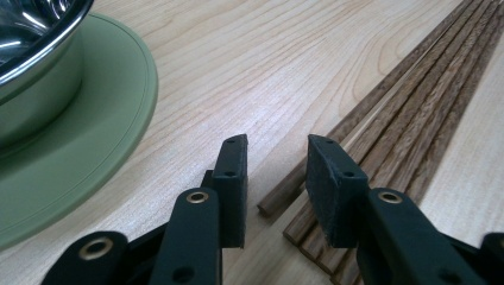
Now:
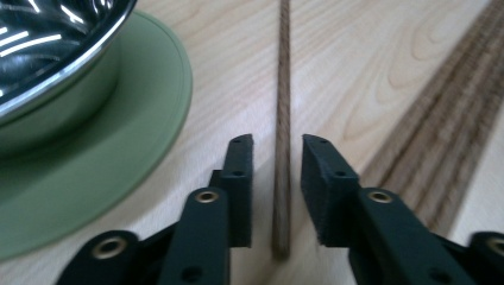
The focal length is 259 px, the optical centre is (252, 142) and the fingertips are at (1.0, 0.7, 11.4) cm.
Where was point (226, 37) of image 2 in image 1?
[196, 47]
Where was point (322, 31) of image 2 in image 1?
[292, 44]
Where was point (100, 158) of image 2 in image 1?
[51, 163]
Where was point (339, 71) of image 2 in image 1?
[304, 84]
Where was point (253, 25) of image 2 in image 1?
[224, 36]
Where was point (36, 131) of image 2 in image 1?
out of view
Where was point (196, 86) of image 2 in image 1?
[161, 95]
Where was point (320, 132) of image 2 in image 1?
[279, 144]
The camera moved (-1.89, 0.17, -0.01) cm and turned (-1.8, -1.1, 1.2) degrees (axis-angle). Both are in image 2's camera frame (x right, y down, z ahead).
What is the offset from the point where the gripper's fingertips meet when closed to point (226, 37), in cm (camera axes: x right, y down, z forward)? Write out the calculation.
In image 1: (196, 47)
Lens distortion: small
With the camera's turn undone = (196, 47) rotated by (1.8, 1.1, -1.2) degrees = (198, 39)
Shift in x = 198 - 226 = -28 px
Pixels from centre = 198 - 252 = -54 px
Depth = (focal length * move right - pixels from centre * move ahead) / shift = (259 * (-1.89) - (-54) * (-0.01)) / (-28) = (-489.51 - 0.54) / (-28) = -490.05 / (-28) = 17.5 cm
Right of the camera = (x - centre x) * depth / focal length = (226 - 252) * 17.5 / 259 = -1.8 cm
Down from the camera = (y - centre y) * depth / focal length = (37 - 142) * 17.5 / 259 = -7.1 cm
From the fingertips = (right, down, depth) - fingertips = (-1.8, -7.1, 17.5) - (1.0, 0.7, 11.4) = (-2.8, -7.8, 6.1) cm
Between the fingers? no
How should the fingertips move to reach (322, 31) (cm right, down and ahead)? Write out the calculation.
In image 1: (292, 44)
Lens distortion: small
With the camera's turn undone = (292, 44) rotated by (1.8, 1.1, -1.2) degrees = (295, 33)
Shift in x = 295 - 322 = -27 px
Pixels from centre = 295 - 252 = 43 px
Depth = (focal length * move right - pixels from centre * move ahead) / shift = (259 * (-1.89) - 43 * (-0.01)) / (-27) = (-489.51 - (-0.43)) / (-27) = -489.08 / (-27) = 18.1 cm
Right of the camera = (x - centre x) * depth / focal length = (322 - 252) * 18.1 / 259 = 4.9 cm
Down from the camera = (y - centre y) * depth / focal length = (31 - 142) * 18.1 / 259 = -7.8 cm
From the fingertips = (right, down, depth) - fingertips = (4.9, -7.8, 18.1) - (1.0, 0.7, 11.4) = (3.9, -8.5, 6.7) cm
Between the fingers? no
